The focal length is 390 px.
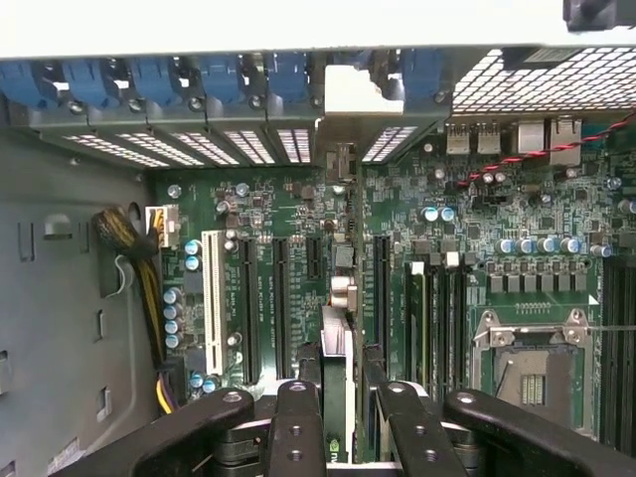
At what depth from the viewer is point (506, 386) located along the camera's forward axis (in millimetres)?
242

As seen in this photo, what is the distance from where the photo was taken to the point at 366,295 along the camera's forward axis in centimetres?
24.0

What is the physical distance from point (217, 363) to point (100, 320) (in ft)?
0.241

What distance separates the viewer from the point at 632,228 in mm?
240

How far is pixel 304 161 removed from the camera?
0.219 meters

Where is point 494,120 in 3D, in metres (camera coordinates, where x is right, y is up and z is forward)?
(0.096, 0.066, 0.209)

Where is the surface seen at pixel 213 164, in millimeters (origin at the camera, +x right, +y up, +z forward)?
(-60, 45, 224)

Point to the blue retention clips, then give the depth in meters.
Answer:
[149, 79], 0.116 meters

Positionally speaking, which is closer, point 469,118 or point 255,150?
point 255,150

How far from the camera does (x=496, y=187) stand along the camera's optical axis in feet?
0.777

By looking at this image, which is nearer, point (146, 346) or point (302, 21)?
point (302, 21)

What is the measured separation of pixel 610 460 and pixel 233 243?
193mm

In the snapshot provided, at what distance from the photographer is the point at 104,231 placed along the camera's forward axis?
0.171 meters

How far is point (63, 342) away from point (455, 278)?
20.4 cm

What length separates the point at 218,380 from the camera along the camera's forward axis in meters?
0.244

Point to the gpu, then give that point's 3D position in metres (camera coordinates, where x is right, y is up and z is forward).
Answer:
(336, 328), at (0.007, -0.031, 0.145)

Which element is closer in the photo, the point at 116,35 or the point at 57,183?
the point at 116,35

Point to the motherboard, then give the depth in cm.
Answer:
(289, 215), 23.9 cm

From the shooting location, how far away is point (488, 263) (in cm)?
24.0

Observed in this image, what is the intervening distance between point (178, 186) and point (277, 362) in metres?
0.124
